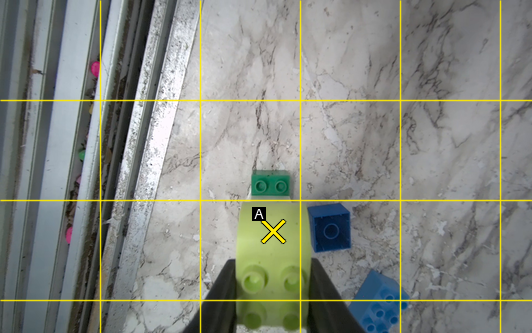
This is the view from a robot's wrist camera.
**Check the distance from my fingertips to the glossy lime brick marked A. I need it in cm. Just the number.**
2.8

